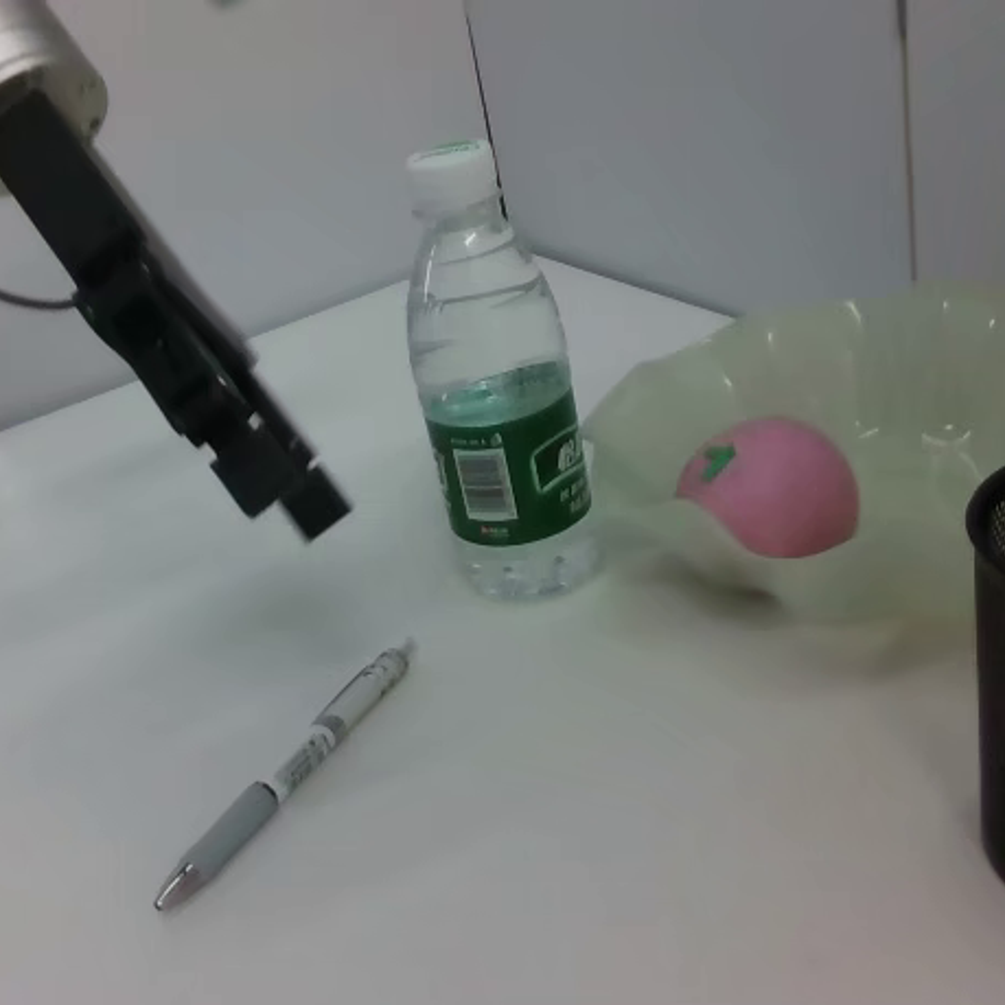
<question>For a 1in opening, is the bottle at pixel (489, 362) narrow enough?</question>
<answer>No</answer>
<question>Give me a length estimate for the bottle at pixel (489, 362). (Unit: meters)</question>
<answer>0.178m</answer>
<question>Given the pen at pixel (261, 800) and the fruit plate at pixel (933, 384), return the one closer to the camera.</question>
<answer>The pen</answer>
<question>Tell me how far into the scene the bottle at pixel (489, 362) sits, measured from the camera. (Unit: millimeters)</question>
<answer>490mm</answer>
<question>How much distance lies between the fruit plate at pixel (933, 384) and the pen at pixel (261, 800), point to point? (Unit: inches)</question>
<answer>13.1in</answer>
